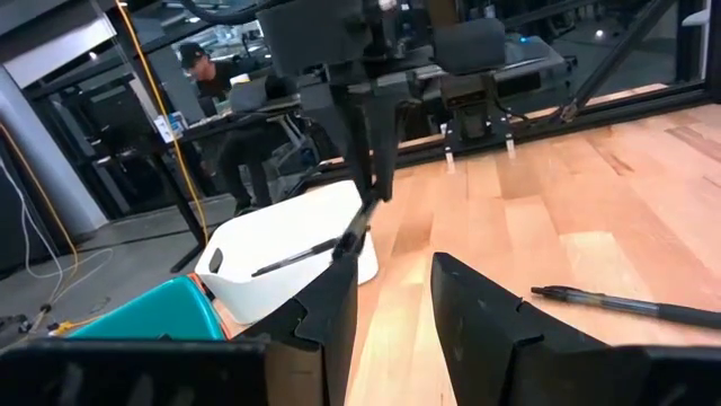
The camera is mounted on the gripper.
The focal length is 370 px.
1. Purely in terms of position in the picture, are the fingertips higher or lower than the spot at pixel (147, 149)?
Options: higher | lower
lower
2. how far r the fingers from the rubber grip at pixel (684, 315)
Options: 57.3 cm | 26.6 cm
26.6 cm
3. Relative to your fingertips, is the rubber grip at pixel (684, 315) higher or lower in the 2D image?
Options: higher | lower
lower
